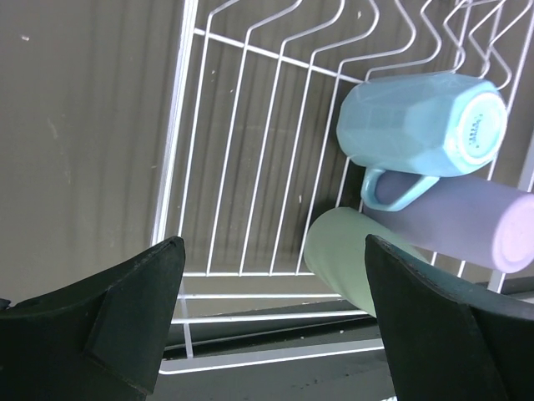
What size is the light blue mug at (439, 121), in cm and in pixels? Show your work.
Actual span ≈ 12.1 cm
Edges: (350, 159), (500, 97)
Span in the image = √((500 - 350)² + (159 - 97)²) = 162 px
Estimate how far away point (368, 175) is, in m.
0.304
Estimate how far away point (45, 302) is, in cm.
7.6
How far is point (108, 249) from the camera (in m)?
0.268
